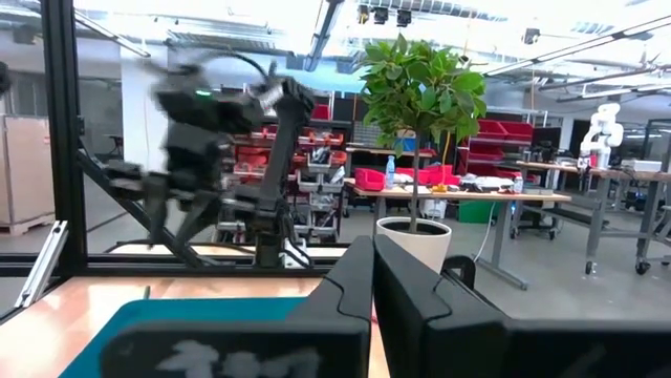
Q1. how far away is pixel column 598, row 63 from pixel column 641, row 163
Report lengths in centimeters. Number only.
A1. 243.1

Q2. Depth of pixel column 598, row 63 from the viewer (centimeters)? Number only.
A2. 484.8

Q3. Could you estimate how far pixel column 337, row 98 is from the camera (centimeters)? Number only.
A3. 410.3

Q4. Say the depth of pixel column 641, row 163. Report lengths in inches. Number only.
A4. 126.4

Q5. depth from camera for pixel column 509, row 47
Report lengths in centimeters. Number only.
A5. 480.2

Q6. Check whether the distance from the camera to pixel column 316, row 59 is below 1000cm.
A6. Yes.

